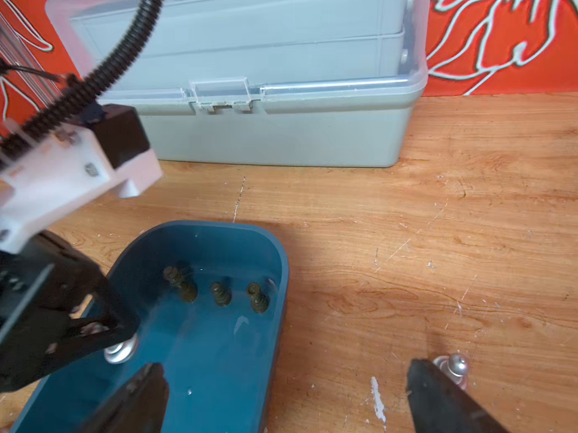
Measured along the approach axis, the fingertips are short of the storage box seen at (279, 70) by 27.3 cm.
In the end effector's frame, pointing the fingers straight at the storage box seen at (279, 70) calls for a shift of 1.0 cm to the left and 8.5 cm up.
